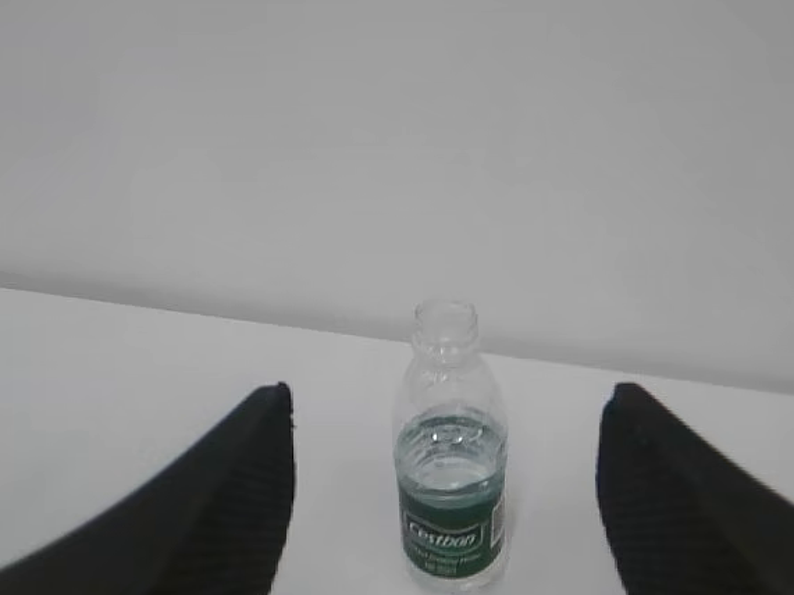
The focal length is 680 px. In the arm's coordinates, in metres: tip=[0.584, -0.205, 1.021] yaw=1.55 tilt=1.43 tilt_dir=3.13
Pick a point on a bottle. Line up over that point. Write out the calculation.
Bottle: at (452, 516)
Spot straight below the gripper: below the picture
Gap right in the picture: about 0.002 m
Gap up in the picture: about 0.129 m
Picture right, in the arm's axes = (cos(yaw), sin(yaw)) = (cos(1.55), sin(1.55)) = (0.021, 1.000)
Picture up, in the arm's axes = (-sin(yaw), cos(yaw)) = (-1.000, 0.021)
Move = gap right * picture right + gap up * picture up = 0.002 * (0.021, 1.000) + 0.129 * (-1.000, 0.021) = (-0.129, 0.005) m
Goal = tip + move = (0.584, -0.205) + (-0.129, 0.005) = (0.455, -0.200) m
Length of the move = sqrt((-0.129)^2 + 0.005^2) = 0.129 m
Already lined up (within 0.02 m)? 0.129 >= 0.02, so no
